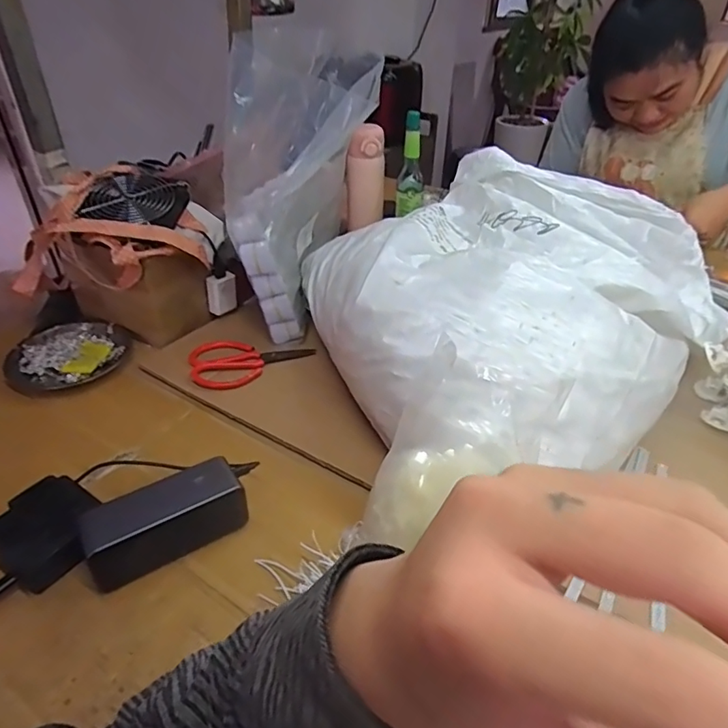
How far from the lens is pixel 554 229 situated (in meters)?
0.616

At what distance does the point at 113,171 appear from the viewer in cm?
69.1

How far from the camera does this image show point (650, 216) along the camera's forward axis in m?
0.676

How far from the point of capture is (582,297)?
50.3cm

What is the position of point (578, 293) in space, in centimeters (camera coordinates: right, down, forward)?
(21.0, -6.9, 50.3)

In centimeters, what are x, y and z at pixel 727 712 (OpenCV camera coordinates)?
(6.4, 6.1, 9.0)

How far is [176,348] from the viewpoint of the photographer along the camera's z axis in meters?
0.689

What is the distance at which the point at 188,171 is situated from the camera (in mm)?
736

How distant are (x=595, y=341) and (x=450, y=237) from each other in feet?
0.862

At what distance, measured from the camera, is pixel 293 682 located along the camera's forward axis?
17.5cm

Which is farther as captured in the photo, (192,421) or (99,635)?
(192,421)

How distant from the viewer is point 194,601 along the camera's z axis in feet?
1.377

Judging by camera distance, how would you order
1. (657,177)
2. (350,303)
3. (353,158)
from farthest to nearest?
(657,177) > (353,158) > (350,303)

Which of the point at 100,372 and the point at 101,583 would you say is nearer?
the point at 101,583

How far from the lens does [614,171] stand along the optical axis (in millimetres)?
1142

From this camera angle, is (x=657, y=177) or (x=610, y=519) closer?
(x=610, y=519)

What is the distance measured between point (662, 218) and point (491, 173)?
234 millimetres

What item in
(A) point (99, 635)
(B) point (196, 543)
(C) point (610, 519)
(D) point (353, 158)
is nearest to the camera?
(C) point (610, 519)

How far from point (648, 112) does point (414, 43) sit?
156.0cm

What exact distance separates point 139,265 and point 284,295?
182mm

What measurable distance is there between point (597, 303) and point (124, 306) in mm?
584

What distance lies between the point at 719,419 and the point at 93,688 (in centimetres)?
66.7

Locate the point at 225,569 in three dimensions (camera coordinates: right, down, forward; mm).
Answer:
(-121, 179, 445)
